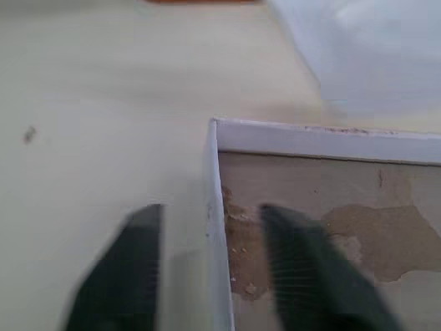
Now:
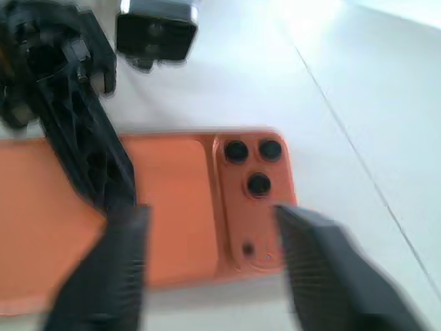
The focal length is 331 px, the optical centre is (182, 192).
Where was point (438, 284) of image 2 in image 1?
out of view
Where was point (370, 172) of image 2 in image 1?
out of view
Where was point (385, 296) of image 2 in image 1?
on the gripper
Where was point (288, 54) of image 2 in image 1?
out of view
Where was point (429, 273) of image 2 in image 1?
out of view
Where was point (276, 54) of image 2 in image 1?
out of view
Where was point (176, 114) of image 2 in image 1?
out of view
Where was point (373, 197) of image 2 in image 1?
out of view
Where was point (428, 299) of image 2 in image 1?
out of view
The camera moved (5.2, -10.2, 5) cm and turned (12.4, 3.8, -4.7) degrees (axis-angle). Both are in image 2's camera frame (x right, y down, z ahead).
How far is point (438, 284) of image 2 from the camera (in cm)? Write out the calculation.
Same point in image 1: out of view, so can't triangulate
Depth ~ 22.6 cm
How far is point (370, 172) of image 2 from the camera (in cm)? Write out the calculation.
Same point in image 1: out of view, so can't triangulate
Depth ~ 28.1 cm
